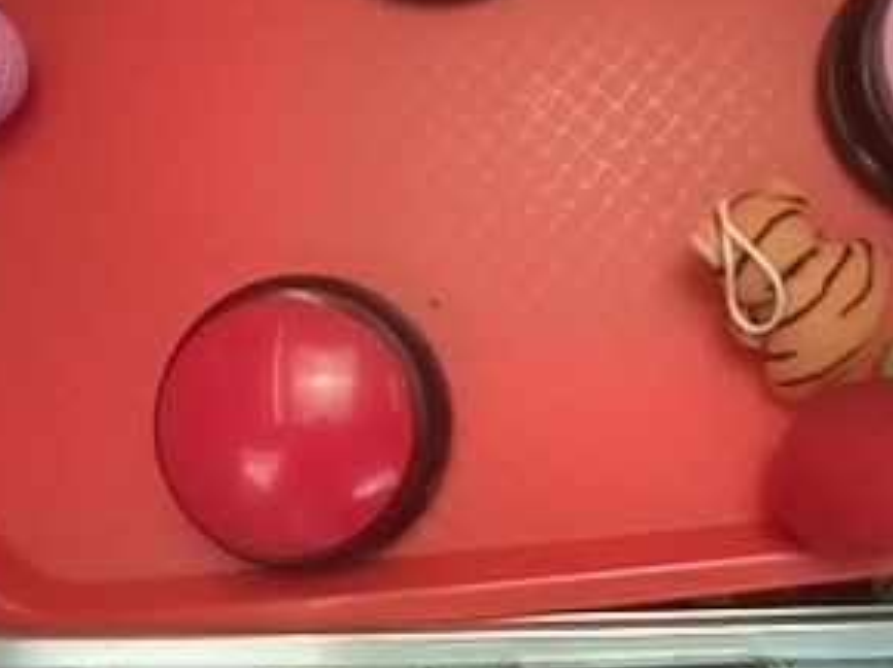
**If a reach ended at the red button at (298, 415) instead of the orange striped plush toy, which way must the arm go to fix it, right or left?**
right

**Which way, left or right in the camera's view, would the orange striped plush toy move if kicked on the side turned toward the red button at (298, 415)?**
right

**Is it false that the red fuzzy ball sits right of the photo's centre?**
no

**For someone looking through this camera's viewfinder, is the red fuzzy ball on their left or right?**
right

